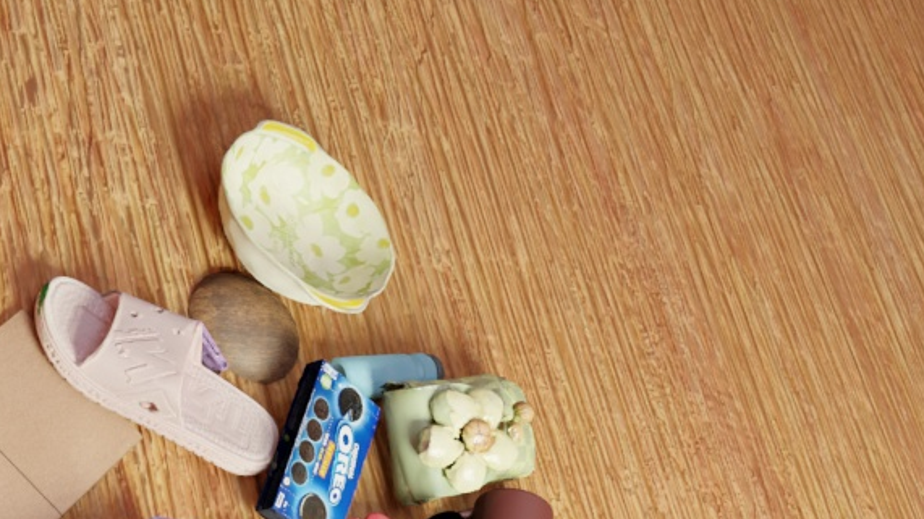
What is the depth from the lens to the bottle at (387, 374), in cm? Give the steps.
Opposite edges: (341, 373), (442, 367)
Physical size across the view ~ 9.3 cm
Size in pixels = sqrt((442 - 341)**2 + (373 - 367)**2) = 101 px
Focal length ~ 1480 px
Distance = focal length * physical size / size in pixels = 1480 * 9.3 / 101 = 136.3 cm
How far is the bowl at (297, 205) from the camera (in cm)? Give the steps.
Opposite edges: (229, 147), (378, 296)
Physical size across the view ~ 19.2 cm
Size in pixels = sqrt((378 - 229)**2 + (296 - 147)**2) = 211 px
Distance = focal length * physical size / size in pixels = 1480 * 19.2 / 211 = 134.7 cm
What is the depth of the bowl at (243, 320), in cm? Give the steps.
Opposite edges: (211, 272), (287, 378)
Physical size across the view ~ 11.5 cm
Size in pixels = sqrt((287 - 211)**2 + (378 - 272)**2) = 130 px
Distance = focal length * physical size / size in pixels = 1480 * 11.5 / 130 = 130.9 cm
